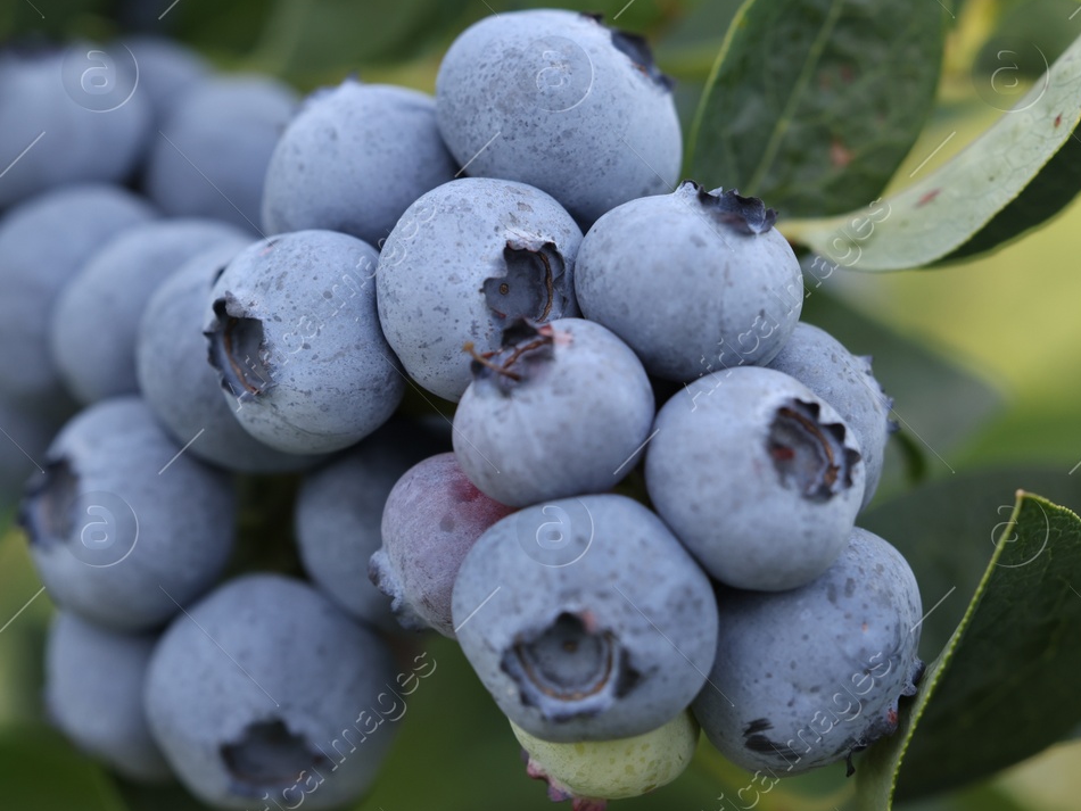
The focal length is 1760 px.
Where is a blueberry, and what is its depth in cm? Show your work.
Location: (585, 618)
Opposite edges: (461, 563), (706, 672)
Span in the image = √((706 - 461)² + (672 - 563)²) = 268 px
True span ≈ 1.6 cm
Distance from the camera = focal length × true span / span in the image = 1760 × 1.6 / 268 = 10.5 cm
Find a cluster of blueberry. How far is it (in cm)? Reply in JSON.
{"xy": [337, 390], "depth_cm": 11.3}
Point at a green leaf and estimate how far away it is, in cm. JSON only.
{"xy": [1025, 141], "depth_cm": 11.7}
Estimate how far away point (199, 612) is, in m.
0.133
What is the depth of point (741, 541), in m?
0.102
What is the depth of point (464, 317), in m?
0.108
